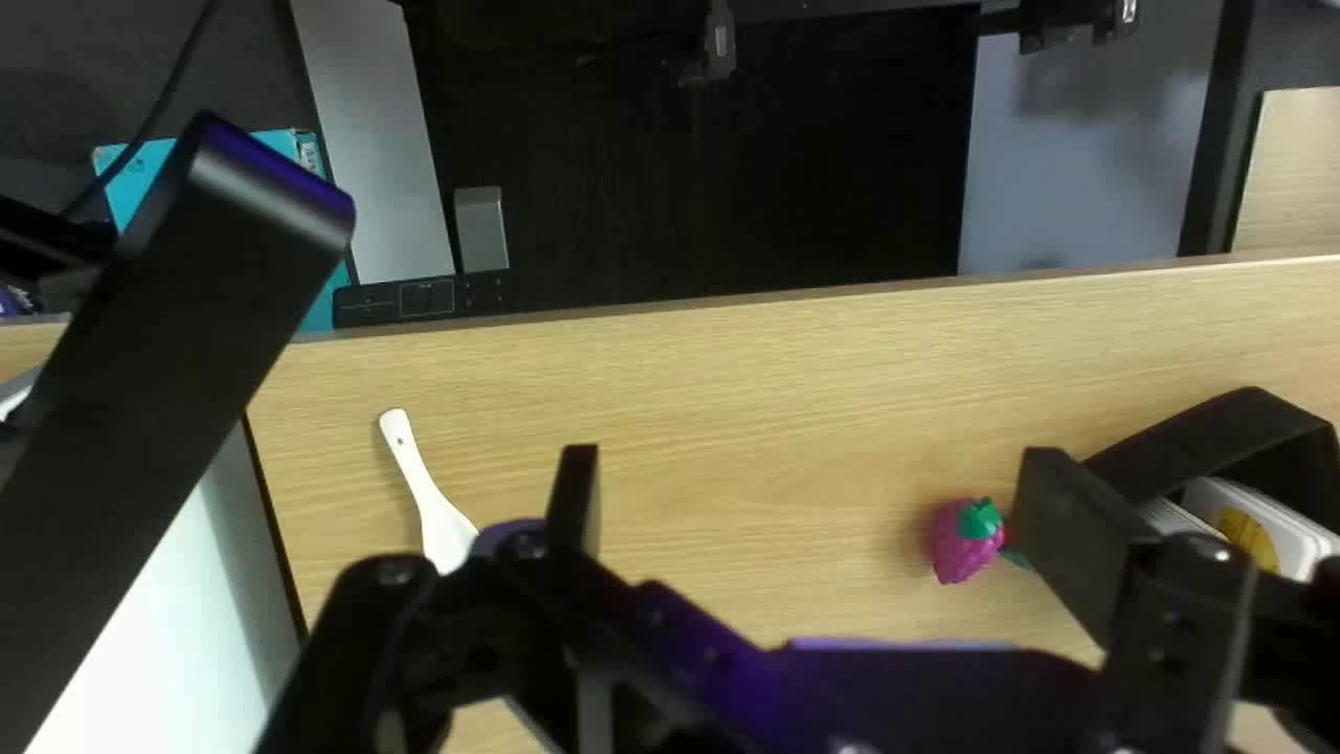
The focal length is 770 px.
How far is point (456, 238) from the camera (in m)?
1.153
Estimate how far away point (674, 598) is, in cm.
9.7
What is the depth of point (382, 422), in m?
0.517
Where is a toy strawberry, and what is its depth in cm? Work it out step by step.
Pixel: (969, 527)
Edge pixels: (968, 499), (968, 577)
Size in the image = 577 - 499 = 78 px
Physical size ≈ 6.0 cm
Distance from the camera = focal length × physical size / size in the image = 770 × 6.0 / 78 = 59.2 cm
